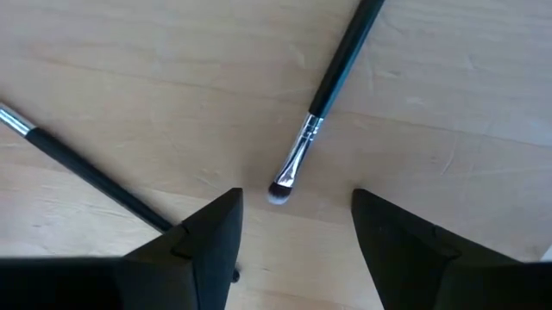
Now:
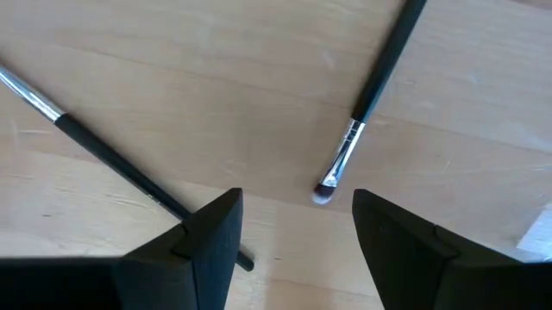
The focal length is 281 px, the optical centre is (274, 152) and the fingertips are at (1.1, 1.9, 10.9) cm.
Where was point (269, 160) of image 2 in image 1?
[241, 166]
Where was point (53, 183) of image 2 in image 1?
[37, 195]
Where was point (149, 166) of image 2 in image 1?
[122, 176]
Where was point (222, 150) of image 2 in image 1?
[193, 157]
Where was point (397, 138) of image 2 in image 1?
[381, 139]
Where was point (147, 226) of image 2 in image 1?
[131, 235]
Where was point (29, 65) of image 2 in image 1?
out of view
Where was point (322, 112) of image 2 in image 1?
[293, 113]
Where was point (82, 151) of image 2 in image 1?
[55, 162]
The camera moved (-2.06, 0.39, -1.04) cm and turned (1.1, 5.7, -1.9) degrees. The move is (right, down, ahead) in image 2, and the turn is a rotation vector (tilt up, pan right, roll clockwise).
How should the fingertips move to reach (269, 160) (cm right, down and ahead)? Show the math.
Same point in image 1: (241, 166)
Lens distortion: small
With the camera's turn undone = (241, 166) rotated by (-1.1, -5.7, 1.9) degrees = (212, 170)
Shift in x = 212 - 269 = -57 px
Pixels from centre = 212 - 274 = -62 px
Depth = (focal length × move right - pixels from centre × move ahead) / shift = (281 × (-2.06) - (-62) × (-1.04)) / (-57) = (-578.86 - 64.48) / (-57) = -643.34 / (-57) = 11.3 cm
Right of the camera = (x - centre x) × depth / focal length = (269 - 274) × 11.3 / 281 = -0.2 cm
Down from the camera = (y - centre y) × depth / focal length = (160 - 152) × 11.3 / 281 = 0.3 cm
From the fingertips = (right, down, depth) - fingertips = (-0.2, 0.3, 11.3) - (1.1, 1.9, 10.9) = (-1.3, -1.6, 0.4) cm
Between the fingers? maybe
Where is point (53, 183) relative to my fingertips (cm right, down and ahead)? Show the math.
Same point in image 1: (37, 195)
Lens distortion: small
With the camera's turn undone = (37, 195) rotated by (-1.1, -5.7, 1.9) degrees = (-18, 196)
Shift in x = -18 - 53 = -71 px
Pixels from centre = -18 - 274 = -292 px
Depth = (focal length × move right - pixels from centre × move ahead) / shift = (281 × (-2.06) - (-292) × (-1.04)) / (-71) = (-578.86 - 303.68) / (-71) = -882.54 / (-71) = 12.4 cm
Right of the camera ≈ -9.9 cm
Down from the camera ≈ 1.4 cm
From the fingertips = (right, down, depth) - fingertips = (-9.9, 1.4, 12.4) - (1.1, 1.9, 10.9) = (-11.0, -0.5, 1.5) cm
Between the fingers? no
